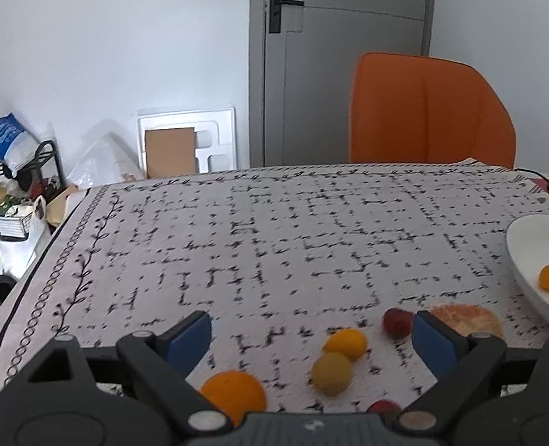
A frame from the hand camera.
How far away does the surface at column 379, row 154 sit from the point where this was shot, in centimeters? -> The distance from the camera to the surface at column 379, row 154 is 70.6 centimeters.
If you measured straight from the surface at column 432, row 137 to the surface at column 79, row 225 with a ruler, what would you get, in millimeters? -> The surface at column 432, row 137 and the surface at column 79, row 225 sit about 771 millimeters from each other.
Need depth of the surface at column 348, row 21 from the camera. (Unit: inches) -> The z-distance from the camera to the surface at column 348, row 21 is 58.2 inches.
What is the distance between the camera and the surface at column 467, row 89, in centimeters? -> The estimated depth of the surface at column 467, row 89 from the camera is 76.8 centimeters.
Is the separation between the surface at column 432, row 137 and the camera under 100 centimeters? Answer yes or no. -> Yes.
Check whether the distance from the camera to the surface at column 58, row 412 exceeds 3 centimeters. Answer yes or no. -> Yes.
